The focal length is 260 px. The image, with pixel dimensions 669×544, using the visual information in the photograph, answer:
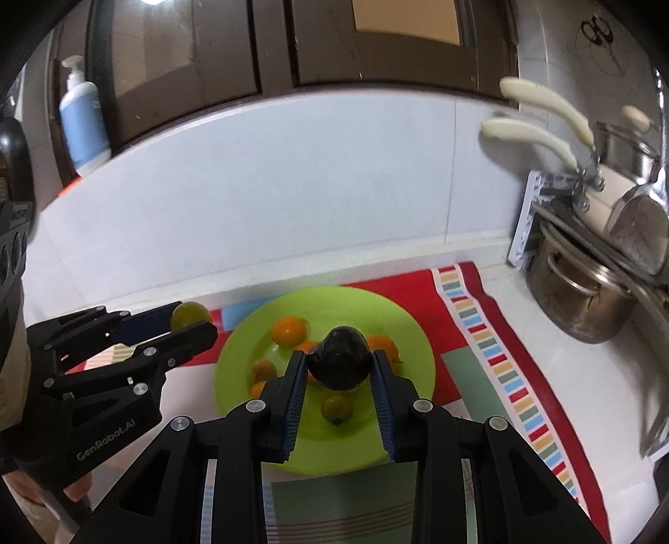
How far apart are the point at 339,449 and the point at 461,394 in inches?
4.96

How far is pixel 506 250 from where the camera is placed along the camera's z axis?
13.55 inches

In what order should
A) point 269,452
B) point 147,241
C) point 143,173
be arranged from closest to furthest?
1. point 269,452
2. point 143,173
3. point 147,241

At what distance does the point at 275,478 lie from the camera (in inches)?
6.64

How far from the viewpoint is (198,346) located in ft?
0.413

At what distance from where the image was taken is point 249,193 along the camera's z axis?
248 millimetres

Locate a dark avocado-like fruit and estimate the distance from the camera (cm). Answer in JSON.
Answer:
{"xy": [339, 363], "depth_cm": 10.5}

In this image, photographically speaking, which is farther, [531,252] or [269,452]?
[531,252]

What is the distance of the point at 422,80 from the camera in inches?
9.53

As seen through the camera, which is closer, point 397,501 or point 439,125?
point 397,501

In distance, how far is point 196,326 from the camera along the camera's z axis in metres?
0.128

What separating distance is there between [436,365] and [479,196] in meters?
0.229

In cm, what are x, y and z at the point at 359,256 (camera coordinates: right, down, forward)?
(2.7, -3.8, 31.8)

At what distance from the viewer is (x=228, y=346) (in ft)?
0.849

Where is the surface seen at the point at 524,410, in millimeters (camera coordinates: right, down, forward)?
(183, 121, 183)

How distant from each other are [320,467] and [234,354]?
14.8 cm

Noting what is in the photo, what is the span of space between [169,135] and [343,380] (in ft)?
0.897

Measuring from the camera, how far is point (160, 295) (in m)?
0.296
